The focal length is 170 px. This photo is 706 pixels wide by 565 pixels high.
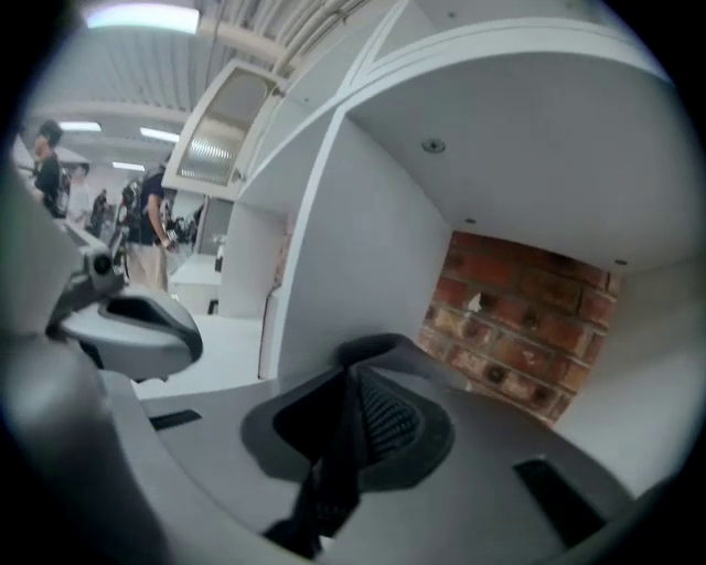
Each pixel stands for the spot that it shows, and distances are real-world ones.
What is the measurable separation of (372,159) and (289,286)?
0.10m

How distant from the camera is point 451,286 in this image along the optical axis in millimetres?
300

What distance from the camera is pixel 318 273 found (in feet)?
0.32

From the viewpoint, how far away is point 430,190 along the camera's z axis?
13.8 centimetres

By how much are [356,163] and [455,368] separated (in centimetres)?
36.5

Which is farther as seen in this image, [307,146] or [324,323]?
[307,146]

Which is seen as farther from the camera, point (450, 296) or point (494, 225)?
point (450, 296)

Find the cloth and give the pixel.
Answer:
[329, 475]

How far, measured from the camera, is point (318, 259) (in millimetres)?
94

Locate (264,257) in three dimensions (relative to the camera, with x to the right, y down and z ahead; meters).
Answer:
(-0.414, -0.112, 0.695)

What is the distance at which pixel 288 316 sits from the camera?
0.304ft

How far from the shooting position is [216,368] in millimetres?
372

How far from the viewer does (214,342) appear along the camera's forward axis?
461 millimetres

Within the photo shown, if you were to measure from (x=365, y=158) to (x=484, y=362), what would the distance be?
1.174ft

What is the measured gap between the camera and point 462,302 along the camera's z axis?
0.931 feet

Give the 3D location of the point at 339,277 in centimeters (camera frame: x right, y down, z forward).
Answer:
(-1.1, -0.3, 10.9)

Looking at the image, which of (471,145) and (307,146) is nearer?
(471,145)

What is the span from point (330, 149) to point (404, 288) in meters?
0.14
